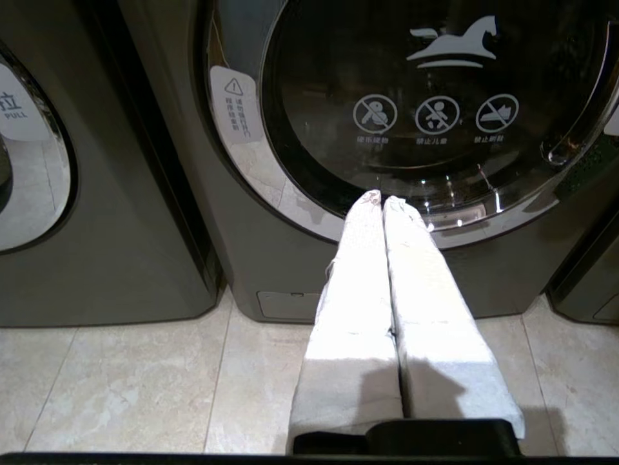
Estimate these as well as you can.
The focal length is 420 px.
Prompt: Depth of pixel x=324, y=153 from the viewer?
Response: 54.7 centimeters.

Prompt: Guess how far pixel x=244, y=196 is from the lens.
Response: 59.3 centimeters.

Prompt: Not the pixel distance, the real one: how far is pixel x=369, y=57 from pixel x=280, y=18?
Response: 10.0 centimeters.

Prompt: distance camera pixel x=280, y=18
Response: 40.0 centimeters.

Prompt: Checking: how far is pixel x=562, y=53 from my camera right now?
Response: 42.0 centimeters.

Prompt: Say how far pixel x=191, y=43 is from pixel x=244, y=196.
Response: 21.8 centimeters.

